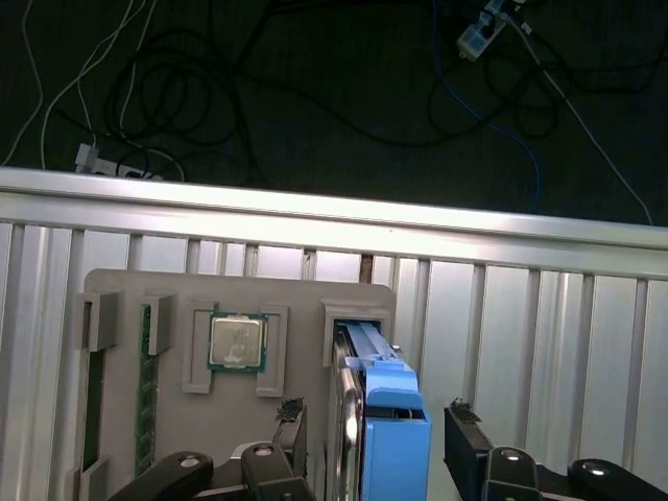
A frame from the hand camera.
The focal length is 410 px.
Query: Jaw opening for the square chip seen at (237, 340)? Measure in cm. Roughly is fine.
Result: ~3 centimeters.
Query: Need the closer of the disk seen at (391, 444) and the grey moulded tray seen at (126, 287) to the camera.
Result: The disk.
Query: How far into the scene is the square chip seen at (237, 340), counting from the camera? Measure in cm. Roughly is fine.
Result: ~26 centimeters.
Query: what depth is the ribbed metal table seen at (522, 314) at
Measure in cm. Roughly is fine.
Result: ~29 centimeters.
